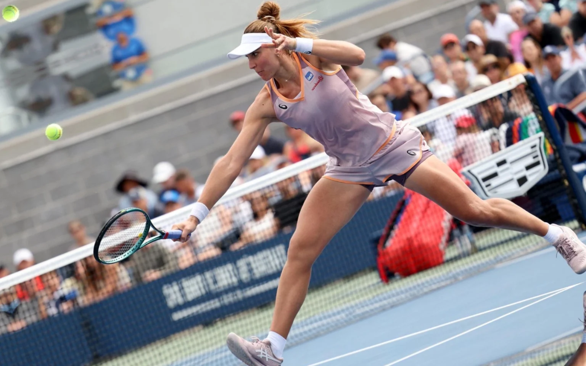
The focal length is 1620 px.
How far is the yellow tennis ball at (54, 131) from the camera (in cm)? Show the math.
Edges: (45, 131), (62, 131)
True size ≈ 17.4 cm
Size in pixels = 62 - 45 = 17 px
Distance = focal length · true size / size in pixels = 1620 · 17.4 / 17 = 1658.1 cm
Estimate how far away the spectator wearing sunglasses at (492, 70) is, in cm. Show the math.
Edges: (492, 54), (492, 83)
True size ≈ 36.1 cm
Size in pixels = 83 - 54 = 29 px
Distance = focal length · true size / size in pixels = 1620 · 36.1 / 29 = 2016.6 cm
